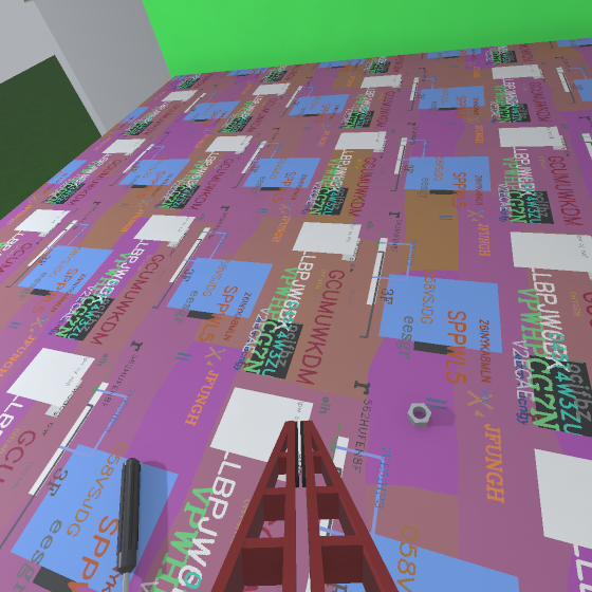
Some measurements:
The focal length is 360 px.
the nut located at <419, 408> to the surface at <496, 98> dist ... 474 mm
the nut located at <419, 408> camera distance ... 238 mm
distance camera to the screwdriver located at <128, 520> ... 216 mm
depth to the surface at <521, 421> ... 226 mm
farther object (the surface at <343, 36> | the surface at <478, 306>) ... the surface at <343, 36>
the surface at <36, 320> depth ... 361 mm
